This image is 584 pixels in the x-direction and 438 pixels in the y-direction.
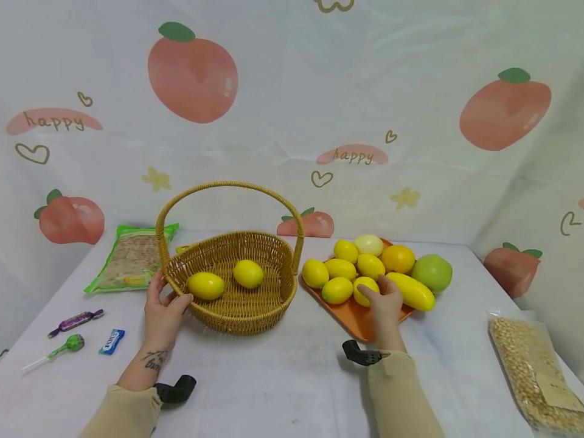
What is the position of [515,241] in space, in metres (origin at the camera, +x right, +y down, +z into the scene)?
(0.559, 0.062, 0.714)

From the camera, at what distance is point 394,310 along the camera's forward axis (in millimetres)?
511

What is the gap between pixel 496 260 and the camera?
75.2 cm

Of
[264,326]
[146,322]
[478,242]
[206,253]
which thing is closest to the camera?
[146,322]

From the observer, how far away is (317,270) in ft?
2.043

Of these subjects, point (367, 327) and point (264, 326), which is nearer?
point (264, 326)

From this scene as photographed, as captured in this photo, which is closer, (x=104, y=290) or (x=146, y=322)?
(x=146, y=322)

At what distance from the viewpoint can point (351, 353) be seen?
481mm

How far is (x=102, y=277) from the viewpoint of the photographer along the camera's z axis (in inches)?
22.55

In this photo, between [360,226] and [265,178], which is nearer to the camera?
[265,178]

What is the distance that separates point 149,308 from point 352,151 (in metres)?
0.509

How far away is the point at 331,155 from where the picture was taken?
23.97 inches

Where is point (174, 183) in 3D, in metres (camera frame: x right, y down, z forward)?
(-0.268, -0.089, 0.645)

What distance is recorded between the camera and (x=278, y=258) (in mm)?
674

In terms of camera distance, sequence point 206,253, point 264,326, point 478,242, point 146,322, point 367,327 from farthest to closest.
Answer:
1. point 478,242
2. point 206,253
3. point 367,327
4. point 264,326
5. point 146,322

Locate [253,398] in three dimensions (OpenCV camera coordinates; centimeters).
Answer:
(-6.0, 31.1, 44.4)

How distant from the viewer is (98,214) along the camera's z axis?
69.5 cm

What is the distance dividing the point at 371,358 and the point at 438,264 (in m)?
0.308

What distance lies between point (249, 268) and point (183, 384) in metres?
0.244

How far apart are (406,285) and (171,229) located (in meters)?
0.578

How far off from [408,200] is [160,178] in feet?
1.988

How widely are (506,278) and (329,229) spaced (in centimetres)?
47.3

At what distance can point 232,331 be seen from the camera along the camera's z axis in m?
0.518
